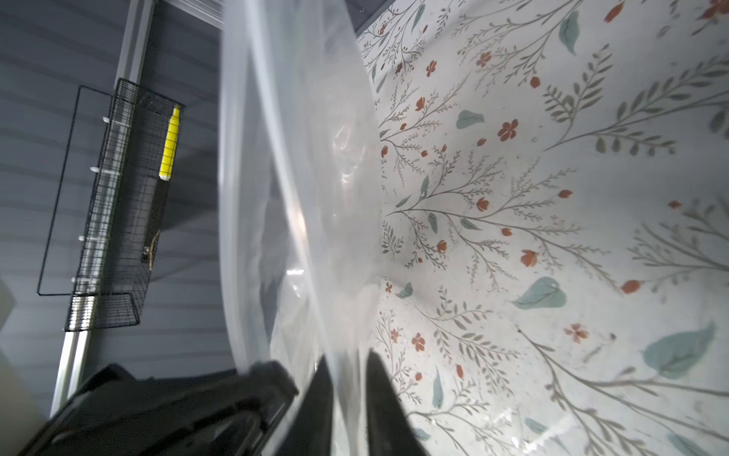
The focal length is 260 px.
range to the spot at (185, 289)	23.3 in
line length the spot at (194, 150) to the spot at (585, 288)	26.6 in
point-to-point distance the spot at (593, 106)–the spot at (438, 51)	7.3 in
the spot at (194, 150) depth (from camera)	22.7 in
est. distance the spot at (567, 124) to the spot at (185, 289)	27.9 in
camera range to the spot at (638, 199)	5.7 in
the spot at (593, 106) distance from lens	6.6 in
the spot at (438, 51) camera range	11.9 in
